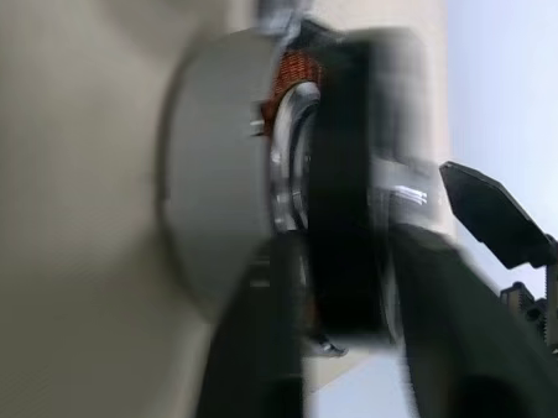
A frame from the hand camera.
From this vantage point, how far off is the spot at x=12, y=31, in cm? 7.6
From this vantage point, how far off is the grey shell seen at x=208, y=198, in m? 0.106
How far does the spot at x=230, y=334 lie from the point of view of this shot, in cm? 7.4
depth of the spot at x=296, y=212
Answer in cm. 11.0
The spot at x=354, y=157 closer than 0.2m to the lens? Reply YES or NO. YES
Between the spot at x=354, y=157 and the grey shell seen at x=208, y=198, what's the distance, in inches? 1.3
